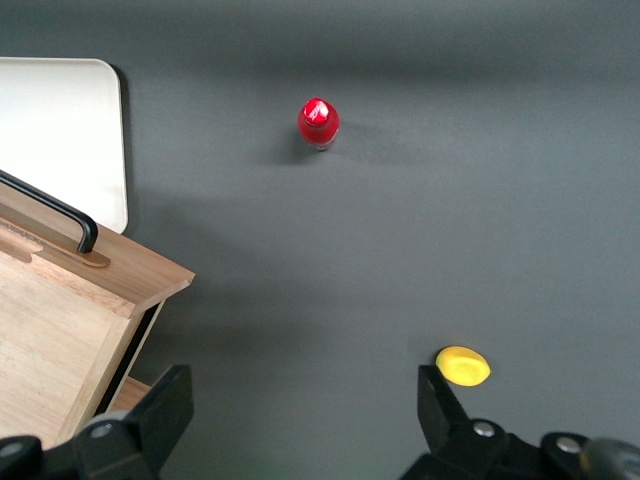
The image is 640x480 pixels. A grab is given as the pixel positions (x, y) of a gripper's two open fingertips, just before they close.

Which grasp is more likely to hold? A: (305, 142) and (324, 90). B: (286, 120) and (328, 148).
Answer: A

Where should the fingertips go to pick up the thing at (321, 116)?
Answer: [[293, 122], [345, 117]]

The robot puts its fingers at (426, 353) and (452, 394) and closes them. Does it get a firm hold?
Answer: No

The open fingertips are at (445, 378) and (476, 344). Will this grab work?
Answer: Yes

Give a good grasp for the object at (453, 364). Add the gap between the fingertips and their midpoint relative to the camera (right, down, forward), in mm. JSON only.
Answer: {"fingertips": [[443, 374], [480, 346]], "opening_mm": 77, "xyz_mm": [227, 200, 636]}

